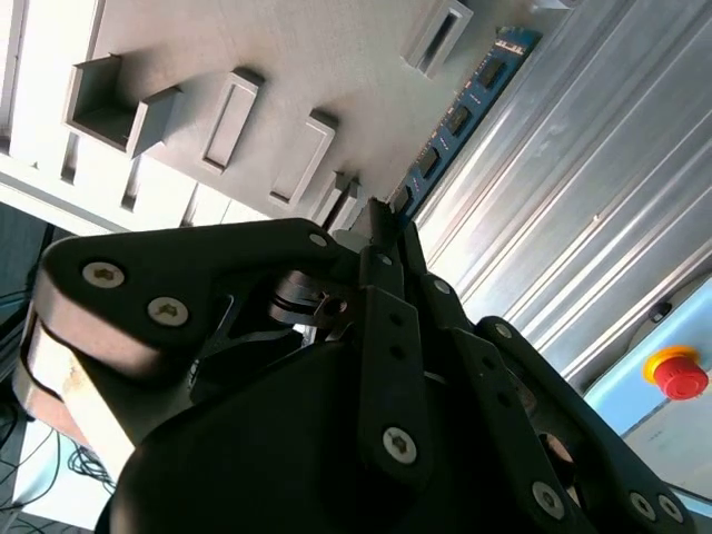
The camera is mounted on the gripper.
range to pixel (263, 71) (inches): 9.5
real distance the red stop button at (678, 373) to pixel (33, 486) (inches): 83.5
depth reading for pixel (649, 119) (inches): 10.1
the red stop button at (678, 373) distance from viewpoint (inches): 11.4
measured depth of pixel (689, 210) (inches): 11.2
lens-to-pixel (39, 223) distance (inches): 48.5
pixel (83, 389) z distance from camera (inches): 2.8
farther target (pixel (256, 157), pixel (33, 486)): pixel (33, 486)
